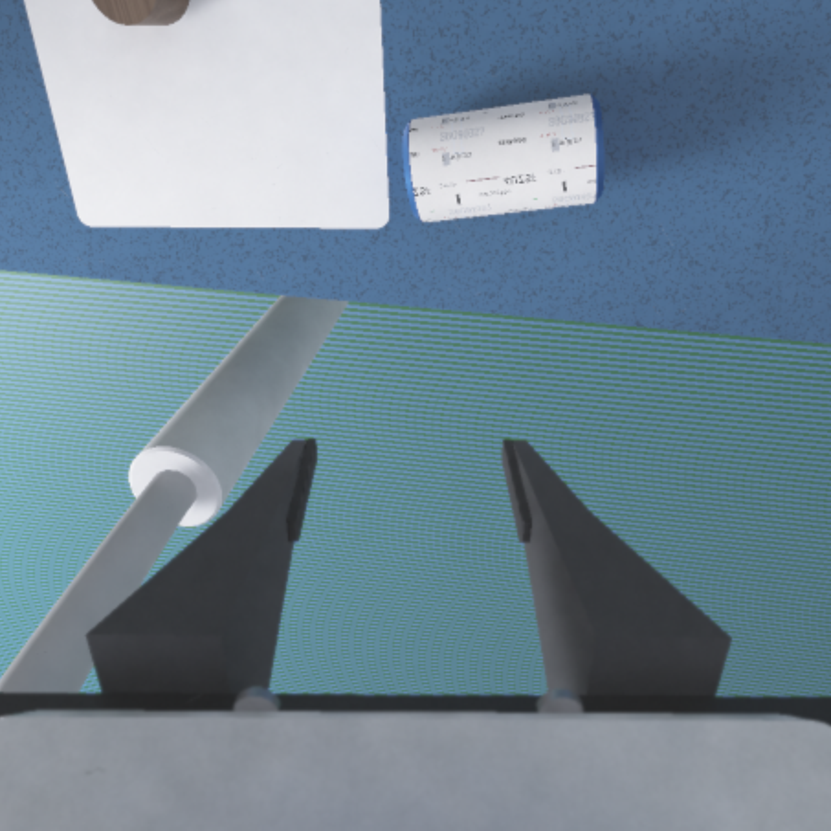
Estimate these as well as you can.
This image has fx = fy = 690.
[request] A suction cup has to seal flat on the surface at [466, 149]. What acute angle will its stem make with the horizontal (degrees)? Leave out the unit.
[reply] 64
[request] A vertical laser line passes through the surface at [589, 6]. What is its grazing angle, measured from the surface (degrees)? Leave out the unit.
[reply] 90
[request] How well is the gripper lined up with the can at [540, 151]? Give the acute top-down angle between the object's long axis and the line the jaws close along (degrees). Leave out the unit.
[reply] 9
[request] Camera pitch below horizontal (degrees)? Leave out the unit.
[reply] 59
